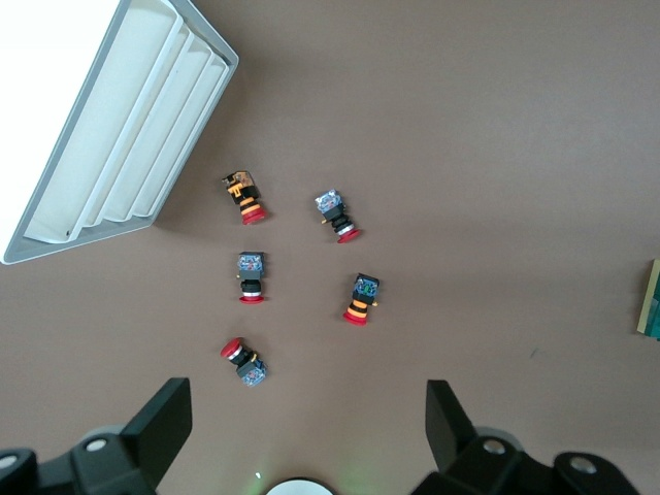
closer to camera (the point at (464, 468) vs the point at (324, 64)):
the point at (464, 468)
the point at (92, 160) distance from viewpoint:
38.5 centimeters
measured depth of the point at (609, 296):
63.7 centimeters
the point at (278, 422) depth from viewpoint:
69.2 centimeters
the point at (94, 387) depth (from camera):
68.6 centimeters
lens-to-point at (182, 22) distance:
37.6 centimeters
